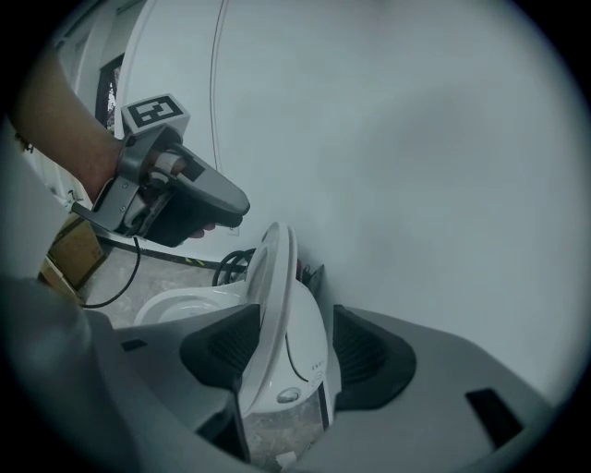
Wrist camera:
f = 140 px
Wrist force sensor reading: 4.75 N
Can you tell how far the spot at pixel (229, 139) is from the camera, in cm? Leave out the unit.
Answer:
59.2
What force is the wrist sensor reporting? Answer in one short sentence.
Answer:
The wrist sensor is reporting 4.75 N.
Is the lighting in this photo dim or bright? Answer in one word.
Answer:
Dim
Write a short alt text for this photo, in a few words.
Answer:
Gripper's view of a white toilet
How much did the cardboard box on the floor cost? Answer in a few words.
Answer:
Can't tell from the photo.
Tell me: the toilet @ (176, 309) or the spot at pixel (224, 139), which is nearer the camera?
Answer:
toilet @ (176, 309)
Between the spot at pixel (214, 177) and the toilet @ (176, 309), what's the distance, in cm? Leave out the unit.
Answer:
62.5
